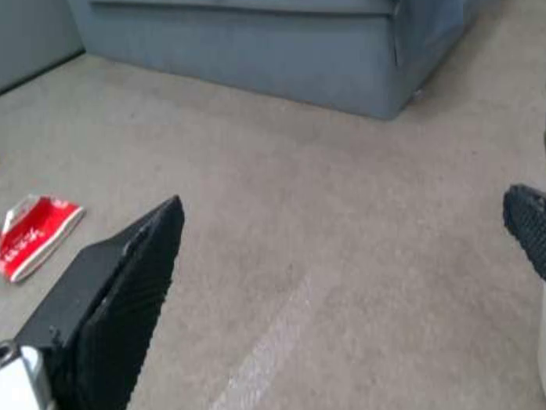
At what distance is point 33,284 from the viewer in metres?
0.669

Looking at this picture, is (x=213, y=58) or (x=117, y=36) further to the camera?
(x=117, y=36)

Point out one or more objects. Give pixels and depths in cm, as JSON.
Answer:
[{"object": "red-and-white packet", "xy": [34, 235], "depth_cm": 72.4}]

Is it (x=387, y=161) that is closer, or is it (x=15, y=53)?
(x=387, y=161)

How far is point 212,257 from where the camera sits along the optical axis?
24.31 inches

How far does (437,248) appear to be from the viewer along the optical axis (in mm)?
542

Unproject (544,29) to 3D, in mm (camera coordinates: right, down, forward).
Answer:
(724, -351, 930)

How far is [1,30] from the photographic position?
142.1cm

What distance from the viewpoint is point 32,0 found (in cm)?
145.7

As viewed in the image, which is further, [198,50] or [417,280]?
[198,50]

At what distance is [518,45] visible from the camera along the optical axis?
0.894m

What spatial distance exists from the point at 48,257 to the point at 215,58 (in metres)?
0.584

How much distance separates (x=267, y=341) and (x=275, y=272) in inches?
3.76

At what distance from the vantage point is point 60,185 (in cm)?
88.7

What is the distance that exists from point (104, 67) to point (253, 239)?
1.069 m

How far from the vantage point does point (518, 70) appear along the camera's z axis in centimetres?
82.2

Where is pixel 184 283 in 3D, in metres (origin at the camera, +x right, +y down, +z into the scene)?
(-0.129, 0.087, 0.591)

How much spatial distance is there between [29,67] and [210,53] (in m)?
0.839
